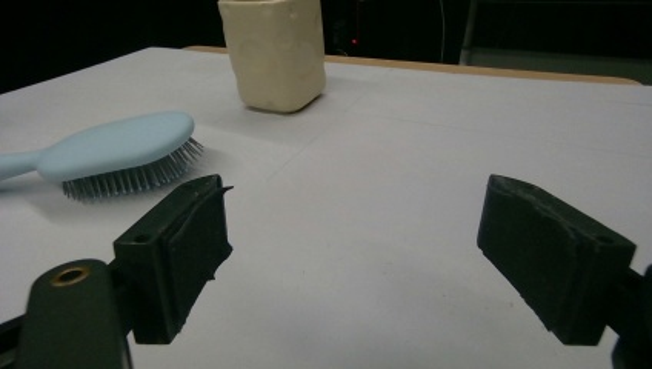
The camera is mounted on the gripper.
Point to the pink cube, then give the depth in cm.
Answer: not in this picture
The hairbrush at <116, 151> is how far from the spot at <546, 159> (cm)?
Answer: 31.0
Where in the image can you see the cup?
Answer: <274, 49>
